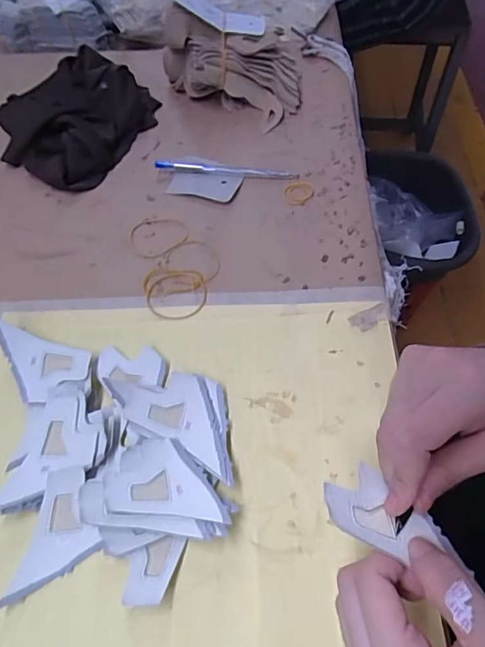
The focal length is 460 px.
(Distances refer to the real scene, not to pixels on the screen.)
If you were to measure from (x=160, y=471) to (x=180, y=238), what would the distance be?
0.200 meters

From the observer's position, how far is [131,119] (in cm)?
48.2

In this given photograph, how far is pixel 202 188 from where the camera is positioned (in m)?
0.436

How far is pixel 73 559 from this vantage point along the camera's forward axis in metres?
0.301

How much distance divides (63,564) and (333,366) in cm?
22.0

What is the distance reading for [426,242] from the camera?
994 millimetres

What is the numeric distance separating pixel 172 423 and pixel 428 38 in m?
1.126

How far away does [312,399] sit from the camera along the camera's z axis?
33.9 centimetres

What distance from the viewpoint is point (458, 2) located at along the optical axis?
95.8 cm

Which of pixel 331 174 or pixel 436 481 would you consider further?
pixel 331 174

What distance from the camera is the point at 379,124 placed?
142.5 centimetres

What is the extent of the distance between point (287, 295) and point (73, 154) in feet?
0.827

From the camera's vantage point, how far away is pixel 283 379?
348 millimetres

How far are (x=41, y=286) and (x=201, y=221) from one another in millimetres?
147

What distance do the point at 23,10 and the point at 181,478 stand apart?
0.594 meters

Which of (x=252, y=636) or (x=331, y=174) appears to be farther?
(x=331, y=174)

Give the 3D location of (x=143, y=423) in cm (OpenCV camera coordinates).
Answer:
(-6.7, 6.7, 32.3)

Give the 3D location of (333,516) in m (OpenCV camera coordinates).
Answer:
(0.044, 0.092, 0.223)

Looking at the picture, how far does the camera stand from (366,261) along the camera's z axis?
392mm

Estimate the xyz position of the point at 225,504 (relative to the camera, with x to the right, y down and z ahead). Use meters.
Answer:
(-0.010, 0.113, 0.295)

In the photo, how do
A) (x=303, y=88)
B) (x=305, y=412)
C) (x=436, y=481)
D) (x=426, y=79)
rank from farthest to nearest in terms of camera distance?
(x=426, y=79) → (x=303, y=88) → (x=305, y=412) → (x=436, y=481)

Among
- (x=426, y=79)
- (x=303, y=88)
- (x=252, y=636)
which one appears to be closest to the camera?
(x=252, y=636)

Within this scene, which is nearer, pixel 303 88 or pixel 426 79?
pixel 303 88
